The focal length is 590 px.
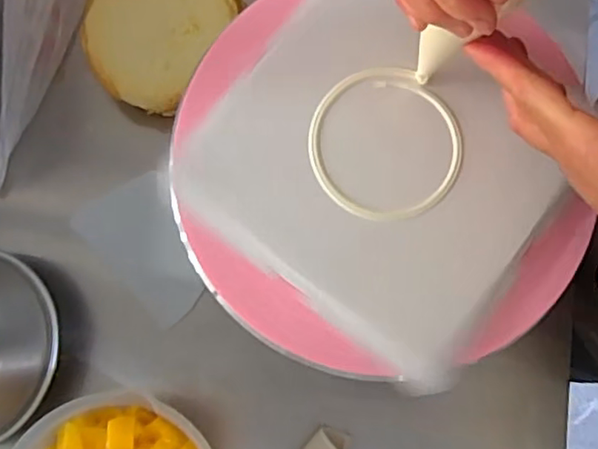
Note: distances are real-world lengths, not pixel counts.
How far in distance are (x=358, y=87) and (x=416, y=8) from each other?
10.4cm

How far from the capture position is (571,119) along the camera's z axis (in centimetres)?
29.3

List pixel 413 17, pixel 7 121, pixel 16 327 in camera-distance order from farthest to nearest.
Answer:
pixel 7 121 > pixel 16 327 > pixel 413 17

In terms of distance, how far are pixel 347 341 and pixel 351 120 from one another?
14.7cm

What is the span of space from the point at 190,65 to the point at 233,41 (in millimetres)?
109

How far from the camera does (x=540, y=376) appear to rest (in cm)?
51.1

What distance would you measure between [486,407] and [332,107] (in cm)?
28.9

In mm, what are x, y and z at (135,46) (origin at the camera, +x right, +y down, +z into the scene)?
(-143, -156, 513)

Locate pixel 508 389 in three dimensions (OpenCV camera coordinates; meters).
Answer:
(0.178, 0.140, 0.509)

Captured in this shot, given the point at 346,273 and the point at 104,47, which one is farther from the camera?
the point at 104,47

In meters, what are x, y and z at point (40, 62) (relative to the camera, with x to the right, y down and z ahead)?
(-0.244, -0.153, 0.557)

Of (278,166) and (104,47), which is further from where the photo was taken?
(104,47)

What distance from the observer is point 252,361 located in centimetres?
47.9

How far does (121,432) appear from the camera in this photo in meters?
0.424

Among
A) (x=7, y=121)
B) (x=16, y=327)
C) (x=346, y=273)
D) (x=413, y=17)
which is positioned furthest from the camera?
(x=7, y=121)

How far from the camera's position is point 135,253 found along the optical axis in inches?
19.83

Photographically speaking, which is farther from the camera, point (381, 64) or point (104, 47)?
point (104, 47)

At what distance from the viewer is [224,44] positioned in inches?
16.43

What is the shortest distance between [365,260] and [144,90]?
256mm

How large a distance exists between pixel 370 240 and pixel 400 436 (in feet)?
0.654

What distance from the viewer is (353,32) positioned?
1.322 feet

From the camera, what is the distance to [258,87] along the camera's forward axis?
1.317 feet

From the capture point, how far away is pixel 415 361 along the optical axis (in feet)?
1.249
